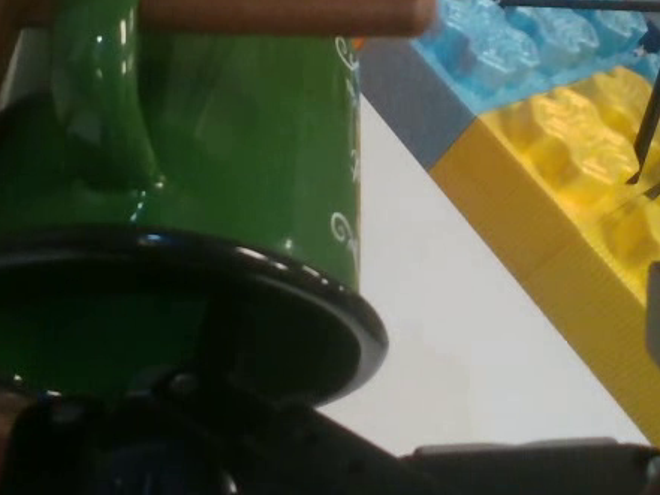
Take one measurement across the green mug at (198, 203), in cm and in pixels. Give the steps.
Physical size ≈ 7.1 cm
Edge pixels: (5, 111), (356, 279)
Size in the image = sqrt((356 - 5)^2 + (279 - 111)^2) = 389 px
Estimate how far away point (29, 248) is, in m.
0.14
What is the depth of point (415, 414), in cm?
48.0
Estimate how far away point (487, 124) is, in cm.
88.2
